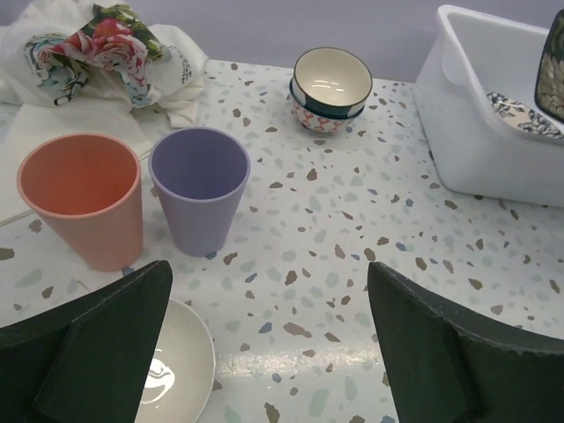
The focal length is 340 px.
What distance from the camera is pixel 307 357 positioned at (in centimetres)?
35.0

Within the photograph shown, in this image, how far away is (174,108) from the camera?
48.7cm

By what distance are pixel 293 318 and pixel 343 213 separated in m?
0.162

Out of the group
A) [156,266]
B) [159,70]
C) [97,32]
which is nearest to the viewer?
[156,266]

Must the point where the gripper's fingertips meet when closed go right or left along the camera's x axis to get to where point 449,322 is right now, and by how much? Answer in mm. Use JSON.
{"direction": "right", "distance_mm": 47}

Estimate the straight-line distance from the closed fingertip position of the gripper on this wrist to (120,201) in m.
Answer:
0.168

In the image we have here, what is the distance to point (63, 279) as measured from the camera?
342mm

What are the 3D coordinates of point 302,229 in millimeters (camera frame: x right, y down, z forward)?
(19, 19, 436)

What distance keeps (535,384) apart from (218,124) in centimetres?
50.2

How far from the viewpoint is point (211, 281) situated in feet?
1.226

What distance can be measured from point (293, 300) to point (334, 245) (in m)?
0.092

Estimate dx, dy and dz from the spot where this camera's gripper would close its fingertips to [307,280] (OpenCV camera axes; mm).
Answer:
(32, 52, 250)

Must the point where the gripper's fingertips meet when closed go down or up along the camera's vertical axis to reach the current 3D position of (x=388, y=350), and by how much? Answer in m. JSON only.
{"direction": "down", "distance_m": 0.023}

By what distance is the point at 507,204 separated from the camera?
0.546 meters

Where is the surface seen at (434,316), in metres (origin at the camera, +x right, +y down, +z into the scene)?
(0.037, 0.026, 0.086)

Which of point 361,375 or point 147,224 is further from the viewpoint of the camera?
point 147,224

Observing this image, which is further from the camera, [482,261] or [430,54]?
[430,54]

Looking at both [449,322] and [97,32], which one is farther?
[97,32]

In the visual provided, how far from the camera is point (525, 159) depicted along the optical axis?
44.4 cm

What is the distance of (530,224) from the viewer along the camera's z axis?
1.742 ft

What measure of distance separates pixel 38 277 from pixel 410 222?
447mm

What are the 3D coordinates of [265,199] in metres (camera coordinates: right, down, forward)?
(-0.029, -0.019, 0.450)

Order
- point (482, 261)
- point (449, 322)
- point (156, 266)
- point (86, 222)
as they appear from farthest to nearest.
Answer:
point (482, 261), point (86, 222), point (156, 266), point (449, 322)

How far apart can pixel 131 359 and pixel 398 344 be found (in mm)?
85

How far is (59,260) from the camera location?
0.352m

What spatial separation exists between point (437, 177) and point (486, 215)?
0.303 feet

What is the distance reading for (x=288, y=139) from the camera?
1.705 ft
